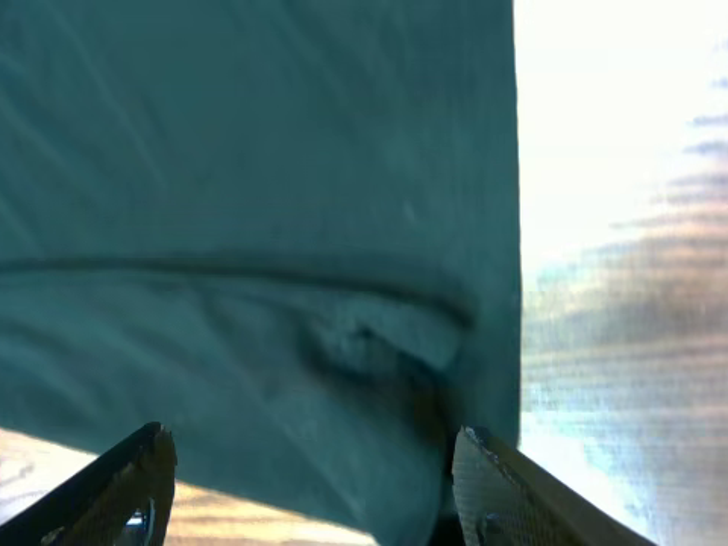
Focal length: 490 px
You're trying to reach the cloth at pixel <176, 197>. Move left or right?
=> Left, that's it.
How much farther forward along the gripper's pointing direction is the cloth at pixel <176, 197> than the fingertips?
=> About 17.0cm along the axis.
